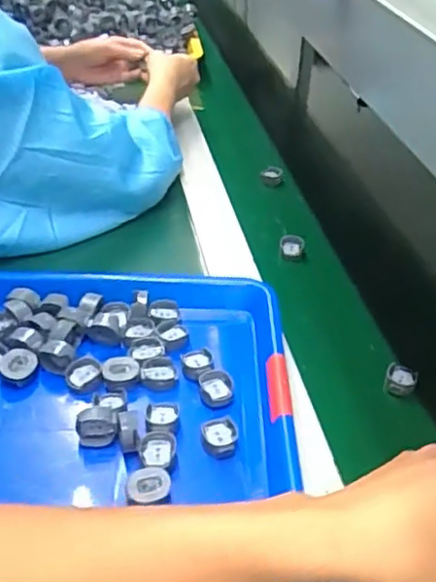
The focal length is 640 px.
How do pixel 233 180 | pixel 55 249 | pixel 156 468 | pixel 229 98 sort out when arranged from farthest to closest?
pixel 229 98 > pixel 233 180 > pixel 55 249 > pixel 156 468

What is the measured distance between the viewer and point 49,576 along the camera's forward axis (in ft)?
0.969

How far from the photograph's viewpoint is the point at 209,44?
1.241m

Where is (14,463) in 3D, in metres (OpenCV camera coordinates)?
(-0.150, 0.127, 0.493)

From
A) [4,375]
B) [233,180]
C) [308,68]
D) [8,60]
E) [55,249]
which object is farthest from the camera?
[308,68]

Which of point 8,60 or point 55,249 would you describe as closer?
point 8,60

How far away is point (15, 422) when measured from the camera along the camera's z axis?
0.486m

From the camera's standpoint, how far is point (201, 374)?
505 millimetres

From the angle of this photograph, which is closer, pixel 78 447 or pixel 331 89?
pixel 78 447

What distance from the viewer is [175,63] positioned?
846 mm

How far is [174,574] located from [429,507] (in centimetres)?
12.3

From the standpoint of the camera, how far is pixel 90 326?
1.763 ft

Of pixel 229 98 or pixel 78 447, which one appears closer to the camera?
pixel 78 447

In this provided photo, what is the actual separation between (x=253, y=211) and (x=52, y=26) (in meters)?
0.564

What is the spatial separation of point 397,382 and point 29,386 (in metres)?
0.297

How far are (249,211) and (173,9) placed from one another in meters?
0.600

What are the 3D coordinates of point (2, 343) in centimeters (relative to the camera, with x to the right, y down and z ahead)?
(-17.1, 4.1, 52.5)

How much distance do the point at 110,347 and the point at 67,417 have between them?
71 millimetres

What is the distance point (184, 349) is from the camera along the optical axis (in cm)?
53.5

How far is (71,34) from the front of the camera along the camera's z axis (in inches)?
42.97

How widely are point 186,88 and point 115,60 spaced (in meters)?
0.130

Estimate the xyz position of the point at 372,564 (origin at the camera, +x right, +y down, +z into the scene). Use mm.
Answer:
(72, 126, 300)

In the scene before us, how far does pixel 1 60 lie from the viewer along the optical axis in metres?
0.572
